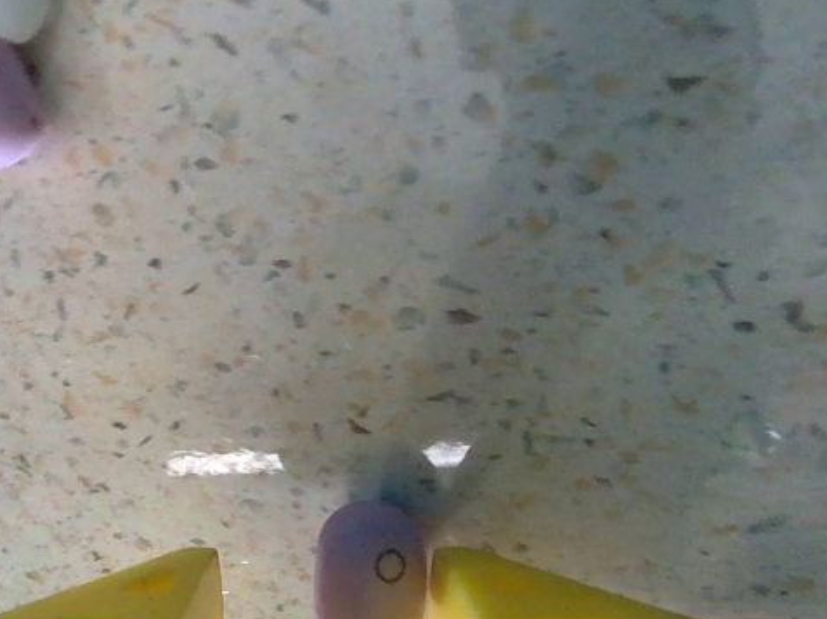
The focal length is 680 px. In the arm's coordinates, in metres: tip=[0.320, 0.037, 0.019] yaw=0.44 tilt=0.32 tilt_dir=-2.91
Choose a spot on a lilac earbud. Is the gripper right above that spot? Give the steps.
Lilac earbud: pixel (371, 583)
Spot straight below the gripper: (324, 581)
Error right in the image: about 0.006 m
Error up in the image: about 0.001 m
Image right, in the arm's axes = (cos(yaw), sin(yaw)) = (cos(0.44), sin(0.44)) = (0.905, 0.426)
Image up, in the arm's axes = (-sin(yaw), cos(yaw)) = (-0.426, 0.905)
Move = error right * image right + error up * image up = 0.006 * (0.905, 0.426) + 0.001 * (-0.426, 0.905) = (0.005, 0.003) m
Target = tip + move = (0.320, 0.037) + (0.005, 0.003) = (0.325, 0.040) m
Distance to move = sqrt(0.005^2 + 0.003^2) = 0.006 m
Lined up (within 0.02 m)? 0.006 < 0.02, so yes
